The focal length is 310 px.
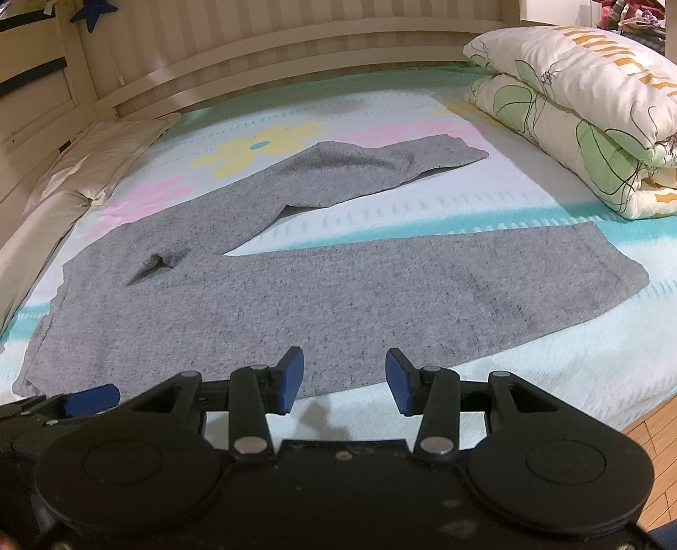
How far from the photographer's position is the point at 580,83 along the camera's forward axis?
30.3 cm

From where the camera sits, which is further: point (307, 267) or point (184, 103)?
point (184, 103)

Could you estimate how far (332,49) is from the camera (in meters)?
1.081

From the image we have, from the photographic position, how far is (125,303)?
357 mm

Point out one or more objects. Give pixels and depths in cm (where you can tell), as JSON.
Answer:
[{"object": "slatted cream headboard", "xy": [262, 44], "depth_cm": 100.4}, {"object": "dark blue star", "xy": [94, 13]}]

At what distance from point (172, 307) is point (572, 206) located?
0.572m

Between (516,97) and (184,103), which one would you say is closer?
(516,97)

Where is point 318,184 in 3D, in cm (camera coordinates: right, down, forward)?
(-3.2, -14.6, 49.3)

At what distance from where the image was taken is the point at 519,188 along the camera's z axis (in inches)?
16.72

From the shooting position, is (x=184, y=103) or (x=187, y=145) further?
(x=184, y=103)

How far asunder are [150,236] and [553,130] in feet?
2.378

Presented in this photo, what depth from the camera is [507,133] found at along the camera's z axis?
22.75 inches

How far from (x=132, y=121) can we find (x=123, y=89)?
0.581 feet

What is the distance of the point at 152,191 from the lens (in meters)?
0.649

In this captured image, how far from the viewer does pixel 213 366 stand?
279 mm

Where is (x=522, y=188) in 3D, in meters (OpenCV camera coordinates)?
(0.290, -0.138, 0.425)

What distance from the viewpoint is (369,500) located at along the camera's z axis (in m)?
0.043

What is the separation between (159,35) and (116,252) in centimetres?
116.4
